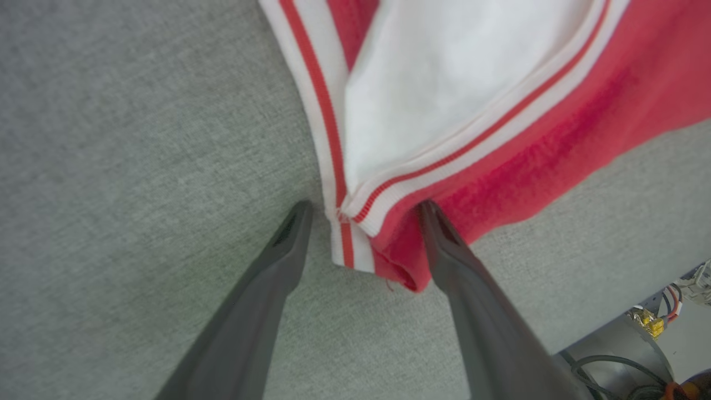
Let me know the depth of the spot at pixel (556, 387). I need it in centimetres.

4.7 cm

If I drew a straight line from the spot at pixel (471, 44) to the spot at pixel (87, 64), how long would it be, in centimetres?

10.3 cm

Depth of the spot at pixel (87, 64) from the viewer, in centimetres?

6.8 cm

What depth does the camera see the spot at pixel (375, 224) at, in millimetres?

92 mm

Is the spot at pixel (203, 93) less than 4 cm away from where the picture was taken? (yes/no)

No

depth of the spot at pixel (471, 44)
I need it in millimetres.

72 mm

